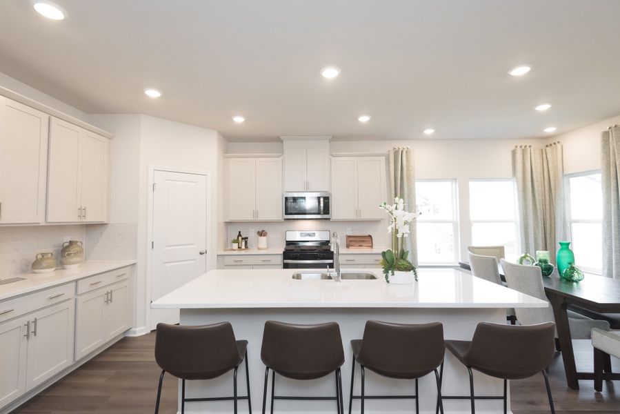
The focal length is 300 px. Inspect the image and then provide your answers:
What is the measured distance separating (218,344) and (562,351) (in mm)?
2770

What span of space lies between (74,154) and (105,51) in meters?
1.28

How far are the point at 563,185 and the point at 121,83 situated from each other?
6.08 meters

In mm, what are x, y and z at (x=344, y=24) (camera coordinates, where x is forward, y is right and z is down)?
(2023, 233, -1234)

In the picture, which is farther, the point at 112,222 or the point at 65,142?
the point at 112,222

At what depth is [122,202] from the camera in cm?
365

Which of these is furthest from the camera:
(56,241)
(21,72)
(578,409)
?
(56,241)

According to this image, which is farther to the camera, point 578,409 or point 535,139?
point 535,139

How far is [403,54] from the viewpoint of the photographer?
7.87 ft

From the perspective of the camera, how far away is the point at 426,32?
6.91ft

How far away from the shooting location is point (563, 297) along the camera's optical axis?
240 centimetres

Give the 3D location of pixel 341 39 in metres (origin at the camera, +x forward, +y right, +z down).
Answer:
(2.19, 0.23, -1.23)

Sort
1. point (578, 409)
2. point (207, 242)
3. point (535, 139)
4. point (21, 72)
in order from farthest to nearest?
point (535, 139), point (207, 242), point (21, 72), point (578, 409)

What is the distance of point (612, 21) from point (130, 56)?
348 cm

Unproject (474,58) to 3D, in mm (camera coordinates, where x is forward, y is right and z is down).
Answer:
(2477, 1365, -1225)

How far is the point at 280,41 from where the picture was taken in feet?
7.23

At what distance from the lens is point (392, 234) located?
4.78 metres

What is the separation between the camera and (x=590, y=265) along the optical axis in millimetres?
4398

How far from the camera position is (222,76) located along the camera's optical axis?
2750mm

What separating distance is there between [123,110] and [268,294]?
3101 mm

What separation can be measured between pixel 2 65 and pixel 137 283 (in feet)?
7.91

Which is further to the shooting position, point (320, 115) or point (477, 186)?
point (477, 186)

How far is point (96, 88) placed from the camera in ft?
9.77
